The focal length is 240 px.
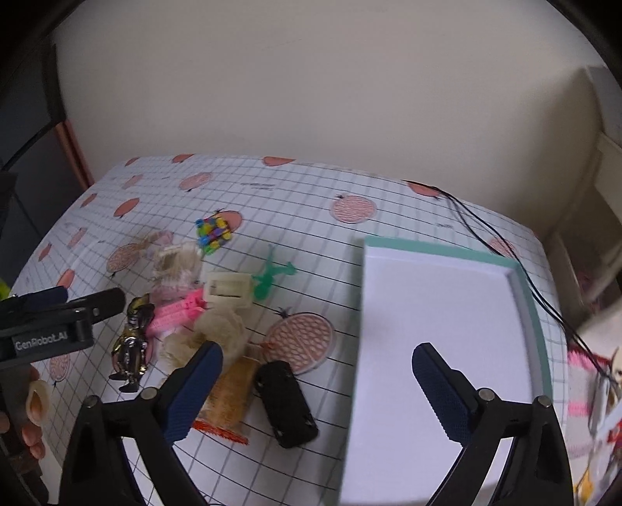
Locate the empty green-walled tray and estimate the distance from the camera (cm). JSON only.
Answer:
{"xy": [453, 324], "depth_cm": 22.7}

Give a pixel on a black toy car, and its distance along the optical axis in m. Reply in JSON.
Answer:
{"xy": [286, 403], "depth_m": 0.166}

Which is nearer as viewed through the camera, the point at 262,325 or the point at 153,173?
the point at 262,325

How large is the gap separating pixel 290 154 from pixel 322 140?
0.277ft

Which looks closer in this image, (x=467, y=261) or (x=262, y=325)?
(x=262, y=325)

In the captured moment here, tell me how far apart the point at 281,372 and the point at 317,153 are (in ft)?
1.46

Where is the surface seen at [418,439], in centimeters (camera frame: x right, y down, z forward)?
(9.2, 14.7, 16.0)

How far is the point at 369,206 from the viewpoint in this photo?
351mm

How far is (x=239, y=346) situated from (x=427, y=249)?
232 millimetres

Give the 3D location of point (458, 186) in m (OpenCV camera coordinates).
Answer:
(0.294, -0.180, 0.404)

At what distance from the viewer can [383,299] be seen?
24.9cm

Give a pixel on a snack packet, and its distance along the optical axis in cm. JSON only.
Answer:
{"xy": [229, 393], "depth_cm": 17.1}

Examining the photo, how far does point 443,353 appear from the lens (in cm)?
20.9

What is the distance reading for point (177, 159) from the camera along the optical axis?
0.51 m

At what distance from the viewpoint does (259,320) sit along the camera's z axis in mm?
240

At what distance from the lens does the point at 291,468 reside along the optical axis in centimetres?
15.2

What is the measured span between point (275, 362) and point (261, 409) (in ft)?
0.16

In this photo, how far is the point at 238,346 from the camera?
0.17 metres

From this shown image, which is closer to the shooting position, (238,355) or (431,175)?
(238,355)

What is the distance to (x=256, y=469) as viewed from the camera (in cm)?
15.0
